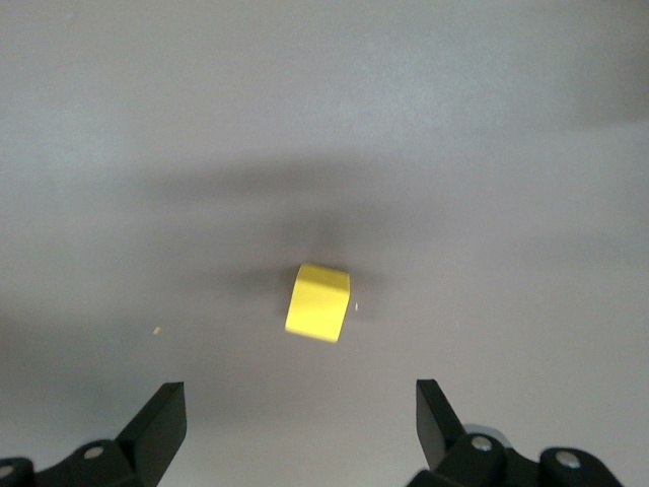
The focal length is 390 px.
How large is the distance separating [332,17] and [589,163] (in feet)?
0.855

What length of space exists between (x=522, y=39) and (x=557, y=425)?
0.390 m

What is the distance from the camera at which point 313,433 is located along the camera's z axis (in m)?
0.441

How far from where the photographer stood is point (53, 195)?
383 millimetres

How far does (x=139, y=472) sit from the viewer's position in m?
0.114

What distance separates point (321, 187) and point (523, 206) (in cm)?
18.8

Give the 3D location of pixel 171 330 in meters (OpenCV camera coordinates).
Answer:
(-0.165, 0.091, 0.416)

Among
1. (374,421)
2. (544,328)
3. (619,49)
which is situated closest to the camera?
(619,49)

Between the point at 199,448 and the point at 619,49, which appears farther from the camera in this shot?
the point at 199,448

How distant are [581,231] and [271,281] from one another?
0.985ft

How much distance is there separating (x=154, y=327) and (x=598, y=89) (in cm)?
47.8

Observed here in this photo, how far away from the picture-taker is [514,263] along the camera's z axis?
1.235 ft

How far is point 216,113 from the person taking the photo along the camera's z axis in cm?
35.4

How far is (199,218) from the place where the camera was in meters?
0.381

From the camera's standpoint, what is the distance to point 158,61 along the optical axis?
1.131 feet

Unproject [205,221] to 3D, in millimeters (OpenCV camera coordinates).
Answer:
(-119, -23, 382)

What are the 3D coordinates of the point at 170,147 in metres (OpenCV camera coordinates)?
(-0.146, -0.091, 0.364)

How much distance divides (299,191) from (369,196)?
66mm

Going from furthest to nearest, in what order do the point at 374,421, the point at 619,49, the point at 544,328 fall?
the point at 374,421 > the point at 544,328 > the point at 619,49

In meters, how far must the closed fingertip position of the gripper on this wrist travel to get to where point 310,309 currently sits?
0.188

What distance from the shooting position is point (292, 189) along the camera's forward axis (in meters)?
0.369

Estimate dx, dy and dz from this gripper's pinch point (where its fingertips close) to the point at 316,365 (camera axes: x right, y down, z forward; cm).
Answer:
(0.0, 6.9, 25.4)

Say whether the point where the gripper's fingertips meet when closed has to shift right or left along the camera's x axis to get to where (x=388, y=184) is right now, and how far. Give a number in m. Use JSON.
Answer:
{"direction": "right", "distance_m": 0.068}

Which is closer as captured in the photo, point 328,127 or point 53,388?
point 328,127

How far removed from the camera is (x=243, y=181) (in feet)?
1.211

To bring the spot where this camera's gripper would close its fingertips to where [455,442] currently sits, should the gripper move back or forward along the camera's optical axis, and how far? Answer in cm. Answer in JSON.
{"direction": "back", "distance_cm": 5.5}
